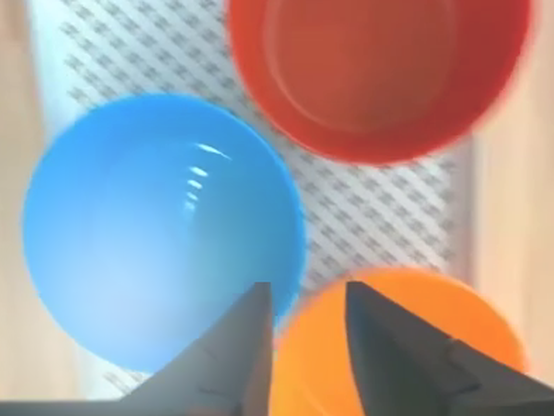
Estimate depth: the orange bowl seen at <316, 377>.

253 mm

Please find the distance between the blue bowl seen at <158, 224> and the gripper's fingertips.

153 mm

